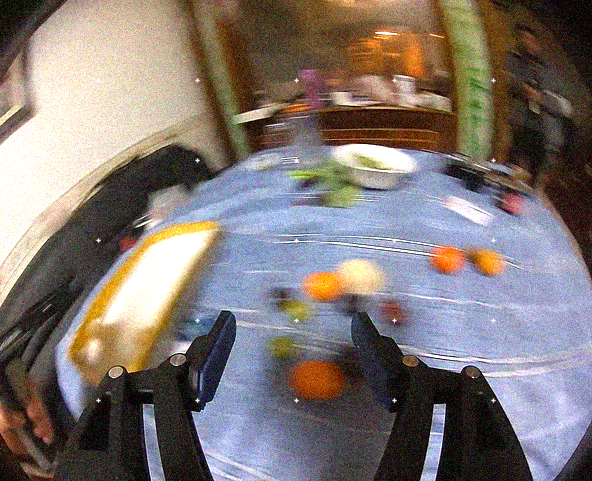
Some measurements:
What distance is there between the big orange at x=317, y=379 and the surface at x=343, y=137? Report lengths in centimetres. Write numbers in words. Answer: One hundred twelve centimetres
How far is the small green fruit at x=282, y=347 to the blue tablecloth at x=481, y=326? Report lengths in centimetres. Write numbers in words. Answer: Twenty-one centimetres
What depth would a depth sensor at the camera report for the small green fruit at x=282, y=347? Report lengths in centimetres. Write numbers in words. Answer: Twenty centimetres
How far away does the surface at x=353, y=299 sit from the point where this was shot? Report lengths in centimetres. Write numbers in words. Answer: Twenty-two centimetres
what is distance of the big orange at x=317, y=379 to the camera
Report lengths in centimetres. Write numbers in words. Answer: Sixteen centimetres
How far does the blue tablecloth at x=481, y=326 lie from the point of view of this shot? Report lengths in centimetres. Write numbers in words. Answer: Seventeen centimetres
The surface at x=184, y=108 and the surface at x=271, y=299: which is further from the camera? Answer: The surface at x=184, y=108
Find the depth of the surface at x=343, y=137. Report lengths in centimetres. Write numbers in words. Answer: One hundred one centimetres
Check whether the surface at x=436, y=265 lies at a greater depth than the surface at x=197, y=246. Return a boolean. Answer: False
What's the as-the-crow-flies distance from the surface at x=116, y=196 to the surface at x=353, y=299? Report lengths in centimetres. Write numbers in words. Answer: One hundred twenty-one centimetres
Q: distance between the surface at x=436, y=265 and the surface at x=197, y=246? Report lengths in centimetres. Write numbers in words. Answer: Thirty-six centimetres
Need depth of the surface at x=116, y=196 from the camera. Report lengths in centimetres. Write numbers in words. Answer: Eighty-eight centimetres
